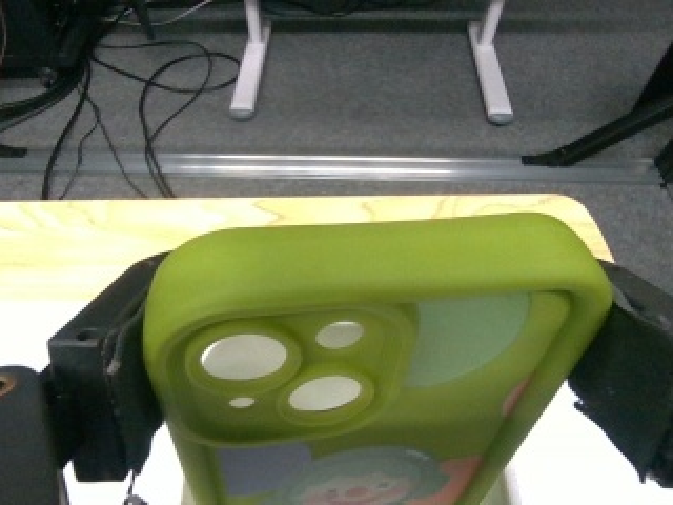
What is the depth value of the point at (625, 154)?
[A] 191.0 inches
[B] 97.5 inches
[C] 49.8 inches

[C]

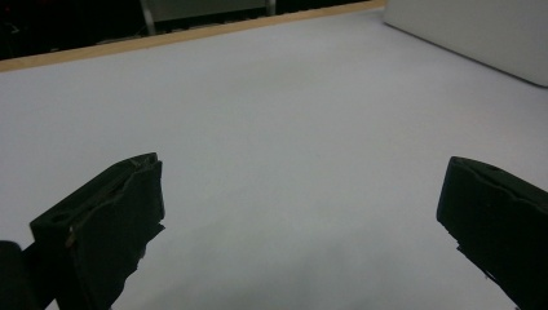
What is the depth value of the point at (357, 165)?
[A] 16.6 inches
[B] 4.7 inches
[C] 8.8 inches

[C]

